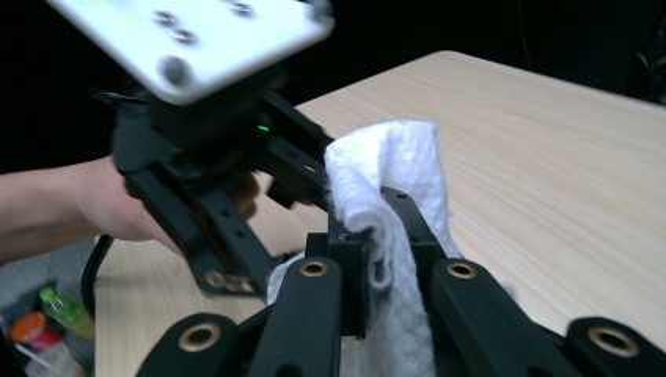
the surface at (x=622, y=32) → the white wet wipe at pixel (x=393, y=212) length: 57.5 inches.
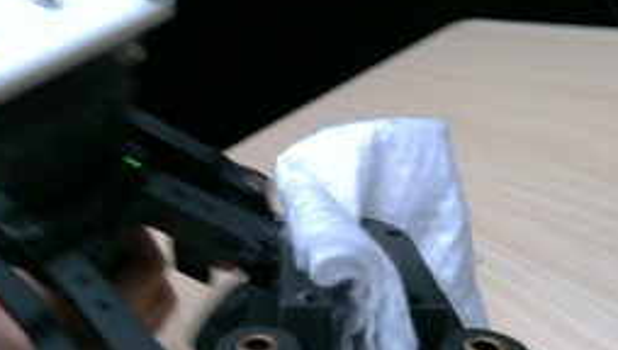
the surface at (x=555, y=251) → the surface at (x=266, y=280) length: 7.7 inches.
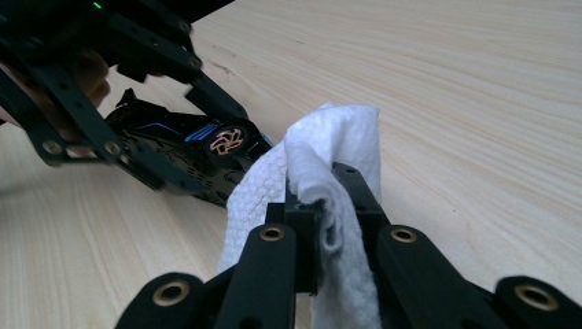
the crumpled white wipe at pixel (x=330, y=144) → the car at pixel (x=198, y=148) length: 3.0 inches.
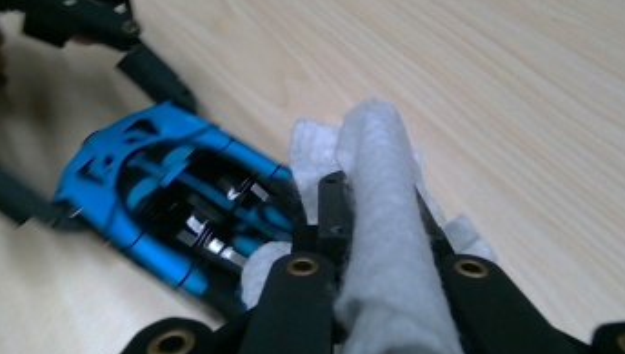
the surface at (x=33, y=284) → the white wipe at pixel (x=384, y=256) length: 6.3 inches.
